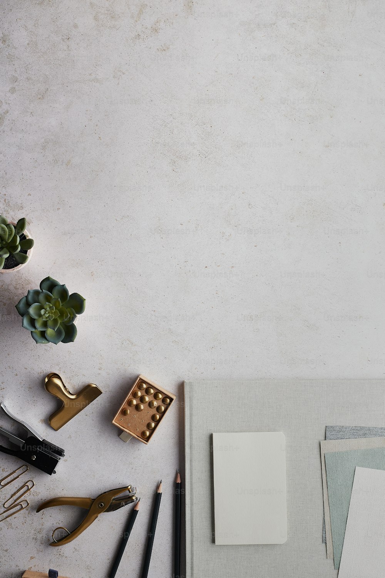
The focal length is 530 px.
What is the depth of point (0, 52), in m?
0.685
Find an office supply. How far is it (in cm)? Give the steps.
Position in the image: (249, 487)
Opposite edges: (248, 433), (251, 543)
Size in pixels = √((251 − 248)² + (543 − 433)²) = 110 px
Real size ≈ 13.6 cm
Depth = focal length × real size / size in pixels = 530 × 13.6 / 110 = 65.5 cm
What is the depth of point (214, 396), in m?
0.670
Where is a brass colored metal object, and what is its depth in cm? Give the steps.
Position in the image: (92, 507)
Opposite edges: (54, 530), (136, 490)
Size in pixels = √((136 − 54)² + (530 − 490)²) = 91 px
Real size ≈ 11.3 cm
Depth = focal length × real size / size in pixels = 530 × 11.3 / 91 = 65.8 cm
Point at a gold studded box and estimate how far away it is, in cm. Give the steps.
Position in the image: (143, 410)
Opposite edges: (124, 441), (158, 385)
Size in pixels = √((158 − 124)² + (441 − 385)²) = 66 px
Real size ≈ 8.0 cm
Depth = focal length × real size / size in pixels = 530 × 8.0 / 66 = 64.2 cm
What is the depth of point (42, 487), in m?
0.665
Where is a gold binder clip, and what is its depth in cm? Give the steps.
Position in the image: (69, 399)
Opposite edges: (49, 416), (97, 387)
Size in pixels = √((97 − 49)² + (416 − 387)²) = 56 px
Real size ≈ 7.0 cm
Depth = focal length × real size / size in pixels = 530 × 7.0 / 56 = 66.2 cm
